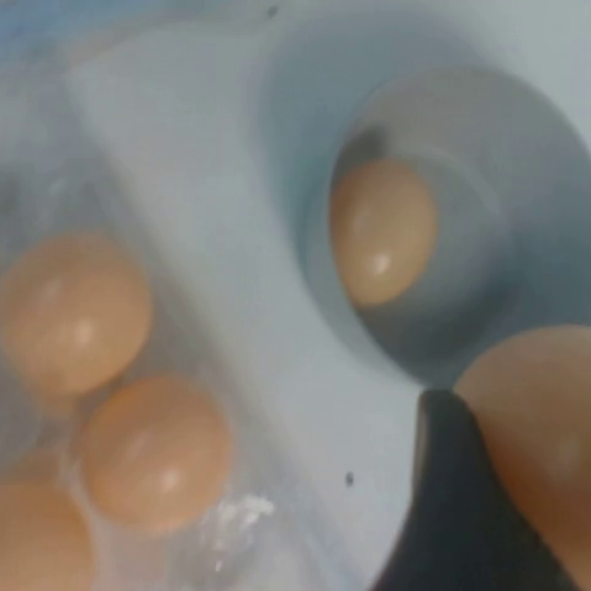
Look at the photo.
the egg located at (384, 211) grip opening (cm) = 4.1
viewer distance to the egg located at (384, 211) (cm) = 26.1
